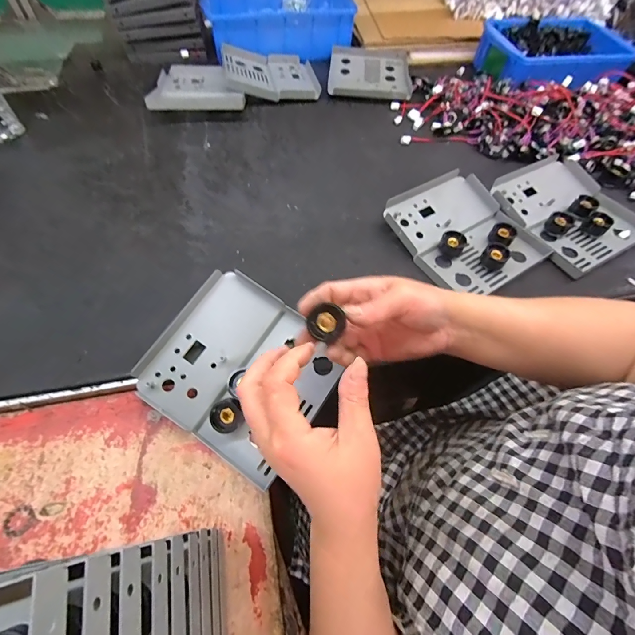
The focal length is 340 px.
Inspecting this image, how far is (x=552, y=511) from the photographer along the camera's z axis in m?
0.207

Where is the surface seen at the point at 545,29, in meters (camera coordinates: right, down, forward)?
(0.474, -0.599, 0.706)

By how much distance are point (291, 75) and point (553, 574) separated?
0.816 meters

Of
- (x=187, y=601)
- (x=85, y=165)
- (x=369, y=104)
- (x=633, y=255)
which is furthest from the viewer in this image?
(x=369, y=104)

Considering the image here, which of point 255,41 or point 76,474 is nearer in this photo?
point 76,474

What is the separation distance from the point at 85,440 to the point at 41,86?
0.733m

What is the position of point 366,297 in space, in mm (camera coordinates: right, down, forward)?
(41, -17, 286)

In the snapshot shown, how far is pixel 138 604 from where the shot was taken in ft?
0.541

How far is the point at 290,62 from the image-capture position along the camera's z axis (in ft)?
2.294

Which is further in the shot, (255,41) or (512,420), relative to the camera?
(255,41)

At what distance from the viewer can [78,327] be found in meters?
0.375

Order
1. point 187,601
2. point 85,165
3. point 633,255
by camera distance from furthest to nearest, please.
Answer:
point 85,165 > point 633,255 > point 187,601

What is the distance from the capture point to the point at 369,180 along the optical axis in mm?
517

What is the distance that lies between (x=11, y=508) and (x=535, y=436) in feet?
1.455

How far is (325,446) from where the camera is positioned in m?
0.203

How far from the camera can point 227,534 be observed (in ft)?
0.969

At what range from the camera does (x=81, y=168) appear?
1.733 ft

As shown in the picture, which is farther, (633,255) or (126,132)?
(126,132)

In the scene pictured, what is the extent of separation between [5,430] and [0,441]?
11 mm

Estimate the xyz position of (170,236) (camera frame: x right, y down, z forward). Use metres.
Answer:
(-0.191, -0.105, 0.441)

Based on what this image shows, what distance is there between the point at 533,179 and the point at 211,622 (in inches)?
24.66

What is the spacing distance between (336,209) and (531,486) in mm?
383

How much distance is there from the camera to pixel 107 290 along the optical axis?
402 mm
